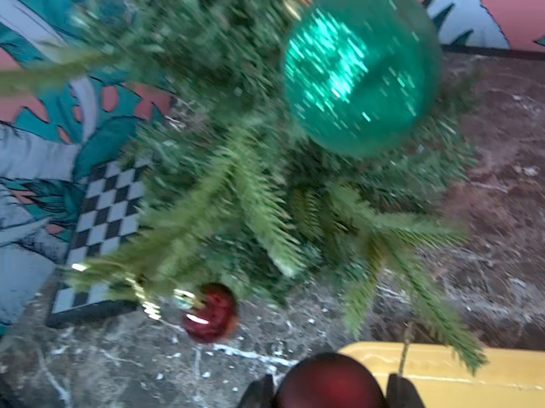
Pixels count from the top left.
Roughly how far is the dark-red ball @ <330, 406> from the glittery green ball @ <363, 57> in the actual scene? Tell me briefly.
Measured in 3D, the distance from the dark-red ball @ <330, 406> to the glittery green ball @ <363, 57> is 87mm.
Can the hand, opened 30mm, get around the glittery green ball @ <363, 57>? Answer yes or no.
No
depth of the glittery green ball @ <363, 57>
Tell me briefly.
Looking through the camera, the glittery green ball @ <363, 57> is about 111mm away.
